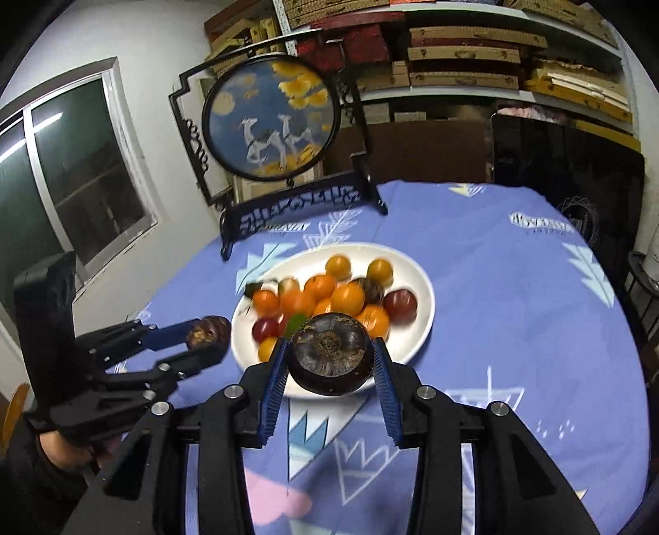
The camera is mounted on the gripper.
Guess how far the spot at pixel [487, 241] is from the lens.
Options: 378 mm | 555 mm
378 mm
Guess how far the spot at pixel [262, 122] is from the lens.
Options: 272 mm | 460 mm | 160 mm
460 mm
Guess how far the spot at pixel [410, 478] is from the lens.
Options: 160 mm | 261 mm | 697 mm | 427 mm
160 mm
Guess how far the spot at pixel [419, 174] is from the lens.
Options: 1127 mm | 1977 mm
1127 mm
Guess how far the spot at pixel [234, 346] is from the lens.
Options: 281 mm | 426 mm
281 mm
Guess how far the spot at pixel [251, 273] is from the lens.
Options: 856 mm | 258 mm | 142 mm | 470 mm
470 mm
